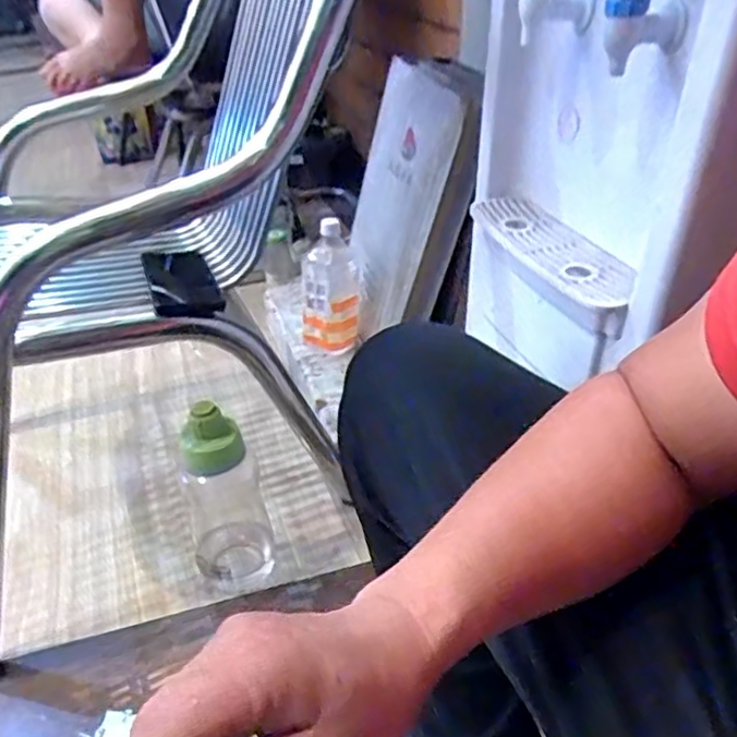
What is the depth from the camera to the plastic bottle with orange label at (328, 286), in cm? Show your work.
Edge pixels: (330, 217), (332, 356)
Actual span across the line of sight ≈ 23.5 cm
Apparent span = √((332 − 330)² + (356 − 217)²) = 139 px
Focal length ≈ 690 px
Distance = focal length × actual span ÷ apparent span = 690 × 23.5 ÷ 139 = 116.7 cm
